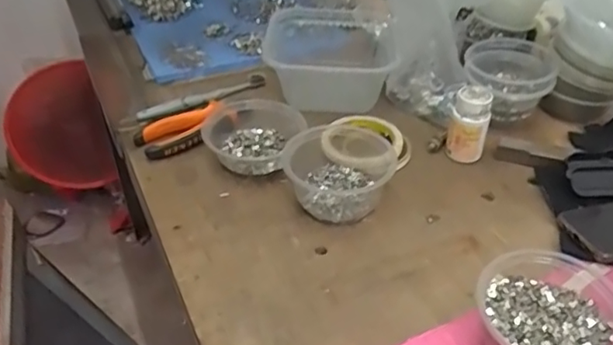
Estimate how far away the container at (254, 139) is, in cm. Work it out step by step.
Edge pixels: (201, 128), (307, 127)
Physical size ≈ 12.3 cm
Size in pixels = √((307 - 201)² + (128 - 127)²) = 106 px
Focal length ≈ 560 px
Depth = focal length × physical size / size in pixels = 560 × 12.3 / 106 = 65.0 cm
